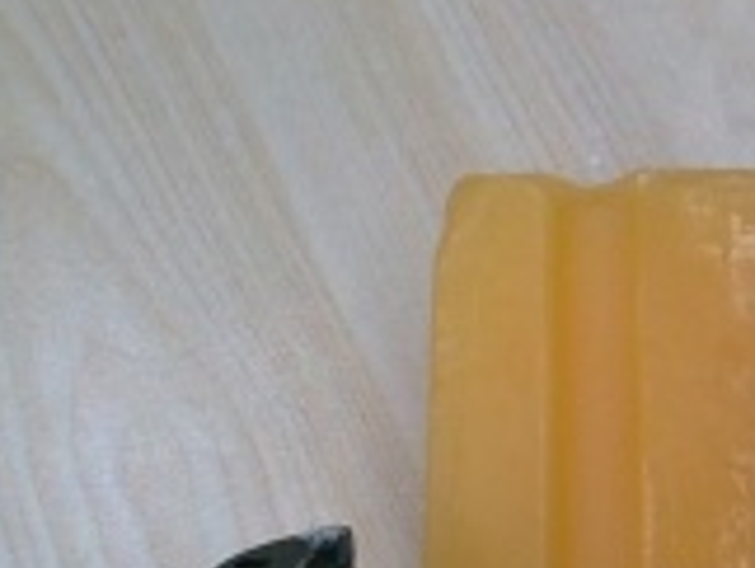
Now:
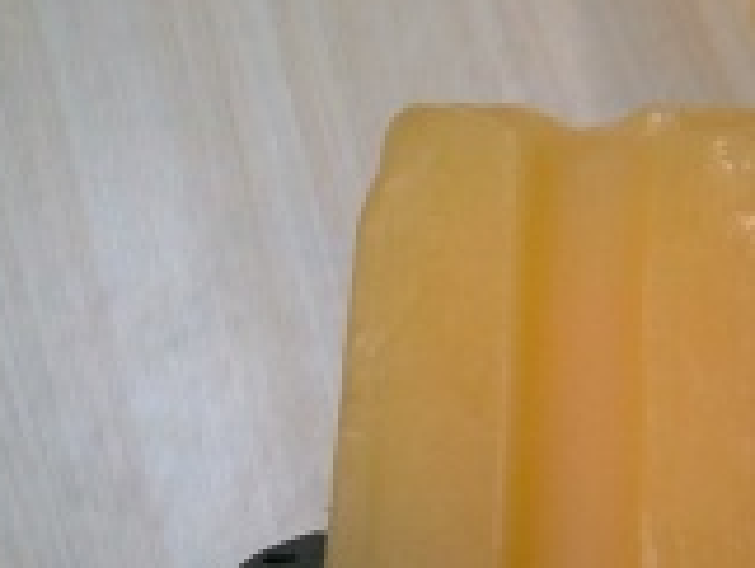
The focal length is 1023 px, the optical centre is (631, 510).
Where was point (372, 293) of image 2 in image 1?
moved
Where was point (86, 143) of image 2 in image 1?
out of view
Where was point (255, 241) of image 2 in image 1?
out of view
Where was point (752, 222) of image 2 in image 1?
moved
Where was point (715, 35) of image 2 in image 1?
out of view
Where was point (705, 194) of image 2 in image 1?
moved
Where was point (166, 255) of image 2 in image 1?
out of view
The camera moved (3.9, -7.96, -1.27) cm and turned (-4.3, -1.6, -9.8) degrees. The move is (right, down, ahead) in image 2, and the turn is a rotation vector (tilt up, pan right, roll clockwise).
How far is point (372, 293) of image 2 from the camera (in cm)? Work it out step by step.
In image 1: it moved, so can't triangulate
Depth ≈ 7.8 cm
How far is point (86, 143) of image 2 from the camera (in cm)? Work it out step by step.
In image 1: out of view, so can't triangulate
Depth ≈ 18.6 cm
